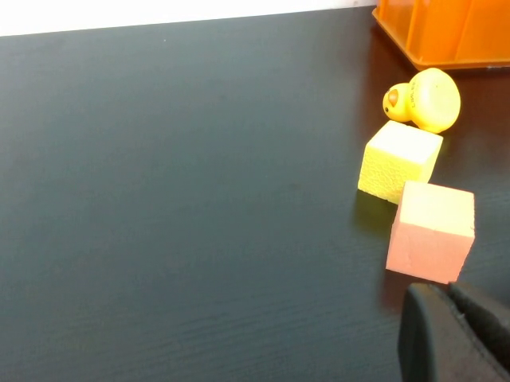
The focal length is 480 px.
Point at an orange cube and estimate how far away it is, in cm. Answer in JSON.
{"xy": [433, 231], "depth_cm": 22.5}
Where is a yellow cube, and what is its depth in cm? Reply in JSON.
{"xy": [401, 153], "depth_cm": 26.8}
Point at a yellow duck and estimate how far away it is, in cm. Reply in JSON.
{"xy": [427, 101], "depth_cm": 31.9}
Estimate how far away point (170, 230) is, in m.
0.271
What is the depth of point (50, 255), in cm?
25.8
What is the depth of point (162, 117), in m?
0.364
